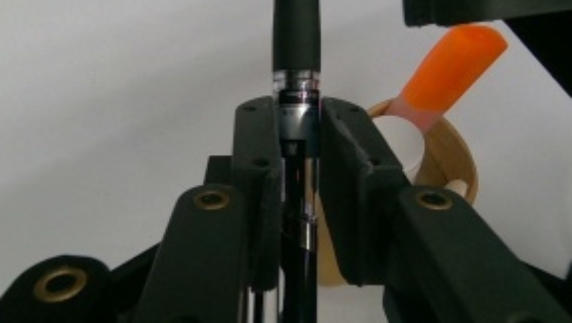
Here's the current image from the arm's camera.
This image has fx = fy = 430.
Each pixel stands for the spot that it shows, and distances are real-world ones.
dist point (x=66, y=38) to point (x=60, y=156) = 7.0 centimetres
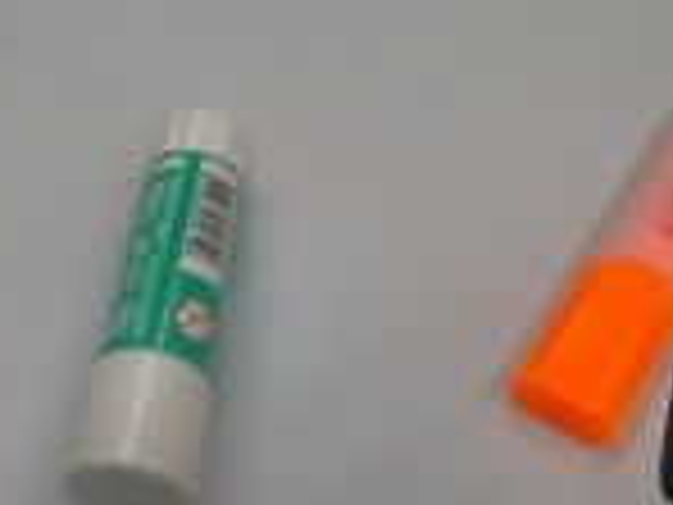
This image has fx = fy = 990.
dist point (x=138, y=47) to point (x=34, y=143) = 4.6 centimetres
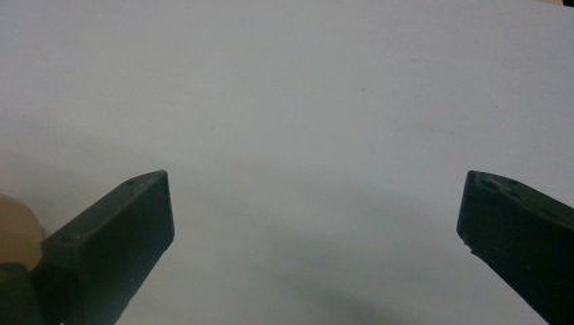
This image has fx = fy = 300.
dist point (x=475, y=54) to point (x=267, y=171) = 18.3 centimetres
